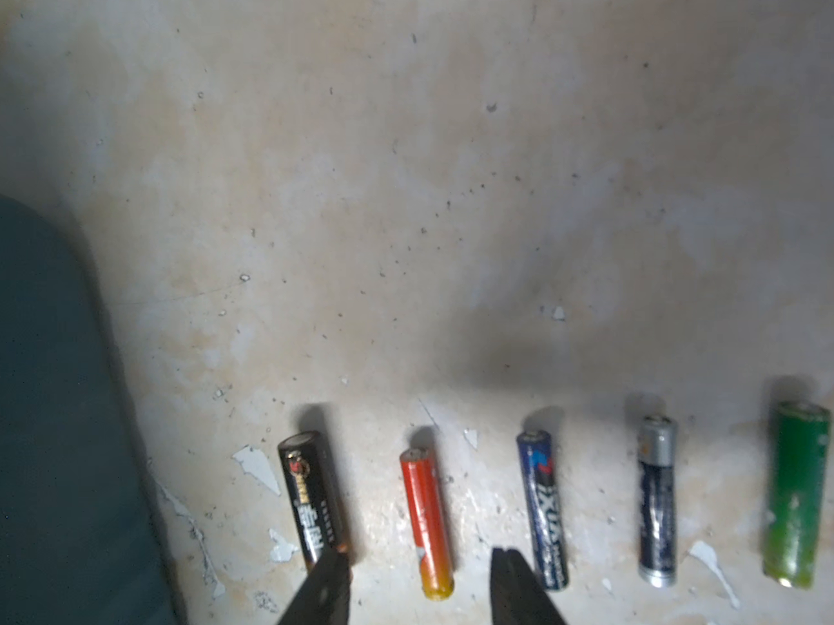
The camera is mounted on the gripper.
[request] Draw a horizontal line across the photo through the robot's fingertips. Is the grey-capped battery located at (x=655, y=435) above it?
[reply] Yes.
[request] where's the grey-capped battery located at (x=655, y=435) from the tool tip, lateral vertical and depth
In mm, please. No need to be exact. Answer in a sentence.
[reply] To bring the fingertips to the grey-capped battery located at (x=655, y=435), the gripper must move 61 mm to the right, 15 mm up and 28 mm forward.
